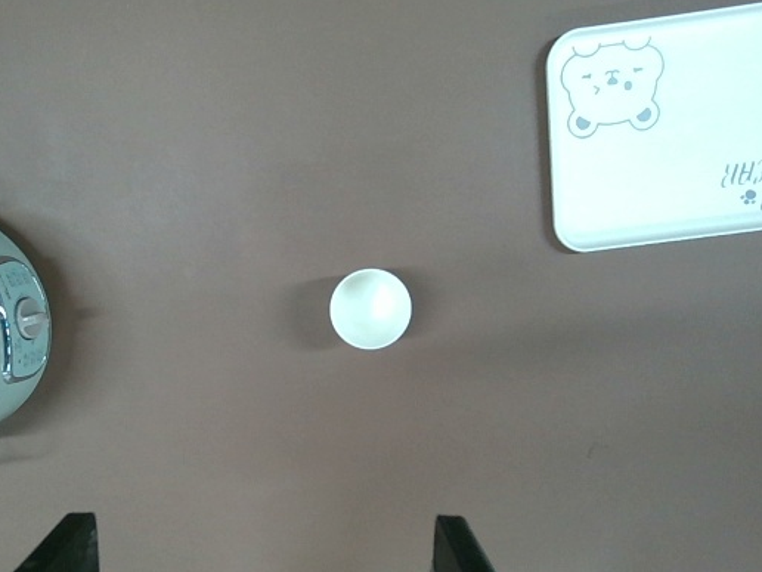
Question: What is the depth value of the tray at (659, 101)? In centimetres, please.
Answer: 58.0 cm.

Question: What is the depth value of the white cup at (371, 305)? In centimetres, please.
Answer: 58.8 cm.

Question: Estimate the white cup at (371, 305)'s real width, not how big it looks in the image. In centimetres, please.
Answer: 8.0 cm.

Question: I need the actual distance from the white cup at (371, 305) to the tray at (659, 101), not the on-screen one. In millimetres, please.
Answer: 361 mm.

